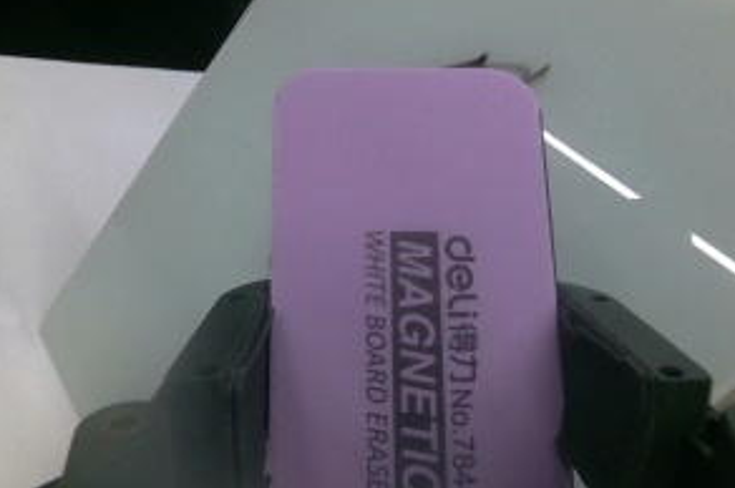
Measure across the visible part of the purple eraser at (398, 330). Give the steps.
True size ≈ 4.6 cm
Endpoints: (273, 330), (555, 330)
Size in pixels = 555 - 273 = 282 px
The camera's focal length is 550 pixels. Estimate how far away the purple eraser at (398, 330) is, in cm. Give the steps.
Depth = focal length * true size / size in pixels = 550 * 4.6 / 282 = 9.0 cm
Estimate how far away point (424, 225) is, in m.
0.092
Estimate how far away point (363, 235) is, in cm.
9.1
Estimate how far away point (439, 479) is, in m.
0.086
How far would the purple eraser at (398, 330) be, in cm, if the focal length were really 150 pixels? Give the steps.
Depth = focal length * true size / size in pixels = 150 * 4.6 / 282 = 2.4 cm
